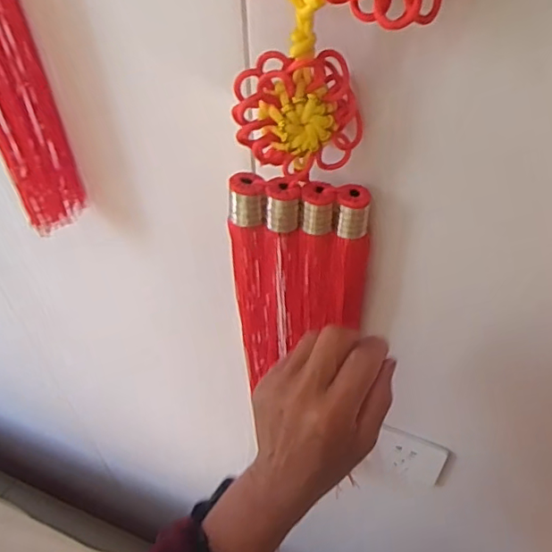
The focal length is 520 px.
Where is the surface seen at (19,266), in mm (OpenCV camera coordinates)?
(-334, -8, 751)

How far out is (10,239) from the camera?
0.712m

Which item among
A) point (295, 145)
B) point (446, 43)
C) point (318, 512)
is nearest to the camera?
point (446, 43)

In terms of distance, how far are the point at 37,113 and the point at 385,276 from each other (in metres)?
0.300

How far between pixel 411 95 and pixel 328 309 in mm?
172

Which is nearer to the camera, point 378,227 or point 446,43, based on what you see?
point 446,43

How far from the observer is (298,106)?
0.295 m

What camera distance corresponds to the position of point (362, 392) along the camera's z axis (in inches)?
12.34

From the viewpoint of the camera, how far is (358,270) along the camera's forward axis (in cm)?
38.7

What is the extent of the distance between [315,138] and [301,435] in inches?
6.98

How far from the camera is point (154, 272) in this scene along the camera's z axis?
856mm

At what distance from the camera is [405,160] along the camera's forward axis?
327mm

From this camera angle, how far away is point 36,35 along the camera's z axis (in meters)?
0.423

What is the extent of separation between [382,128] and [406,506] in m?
0.519

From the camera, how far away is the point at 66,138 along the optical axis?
476mm

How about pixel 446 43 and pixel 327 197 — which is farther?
pixel 327 197

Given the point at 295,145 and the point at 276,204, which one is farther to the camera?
the point at 276,204

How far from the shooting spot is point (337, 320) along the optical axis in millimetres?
411

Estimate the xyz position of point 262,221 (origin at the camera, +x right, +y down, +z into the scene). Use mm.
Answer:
(-7, -36, 362)

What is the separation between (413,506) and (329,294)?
40.0cm

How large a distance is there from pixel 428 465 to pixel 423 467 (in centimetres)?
1.0

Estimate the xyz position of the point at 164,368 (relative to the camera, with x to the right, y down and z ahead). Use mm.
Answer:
(-188, 165, 931)

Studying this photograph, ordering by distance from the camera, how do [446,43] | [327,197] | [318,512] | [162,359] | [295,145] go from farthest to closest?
[162,359], [318,512], [327,197], [295,145], [446,43]
